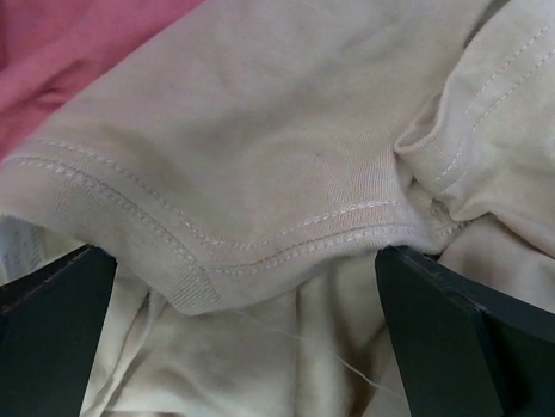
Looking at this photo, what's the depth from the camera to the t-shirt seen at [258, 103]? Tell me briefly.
Somewhere near 13.8 cm.
